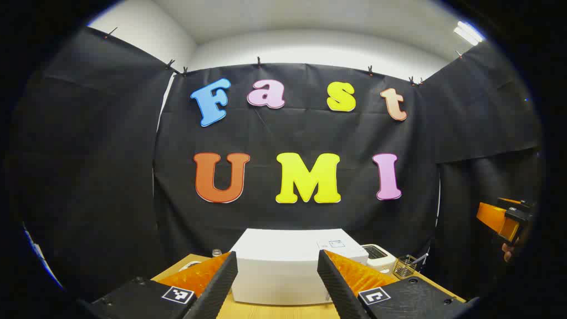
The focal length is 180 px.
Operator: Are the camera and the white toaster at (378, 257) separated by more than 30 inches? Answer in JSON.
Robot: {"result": false}
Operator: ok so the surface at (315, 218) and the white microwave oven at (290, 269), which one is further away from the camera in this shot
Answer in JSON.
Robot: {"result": "surface at (315, 218)"}
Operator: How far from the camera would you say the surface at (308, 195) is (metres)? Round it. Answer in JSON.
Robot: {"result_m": 0.88}
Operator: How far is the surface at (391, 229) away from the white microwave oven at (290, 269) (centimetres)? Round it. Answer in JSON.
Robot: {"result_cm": 74}
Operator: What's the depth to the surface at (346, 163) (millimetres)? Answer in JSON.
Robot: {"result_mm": 915}
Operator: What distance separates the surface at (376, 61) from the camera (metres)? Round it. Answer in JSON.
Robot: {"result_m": 1.11}
